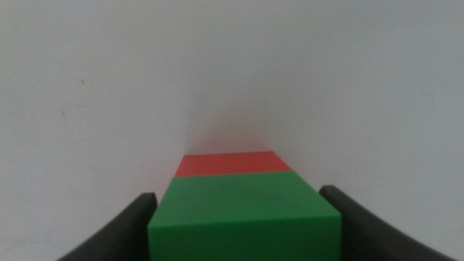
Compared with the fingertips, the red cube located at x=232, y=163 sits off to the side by 4 mm to the left.
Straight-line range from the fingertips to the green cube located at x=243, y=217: 31 mm.
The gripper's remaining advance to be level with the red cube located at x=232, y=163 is 38 mm.
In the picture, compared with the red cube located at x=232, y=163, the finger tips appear lower.
